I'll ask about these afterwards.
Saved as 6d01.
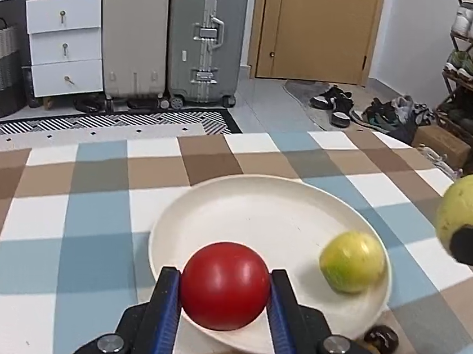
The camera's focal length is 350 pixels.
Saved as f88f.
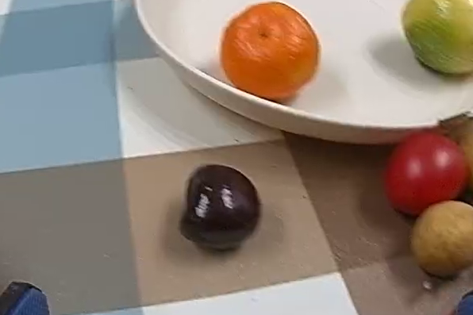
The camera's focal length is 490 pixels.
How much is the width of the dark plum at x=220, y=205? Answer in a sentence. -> It measures about 1.1 in.
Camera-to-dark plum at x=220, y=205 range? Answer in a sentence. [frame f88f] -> The dark plum at x=220, y=205 sits about 6.6 in away.
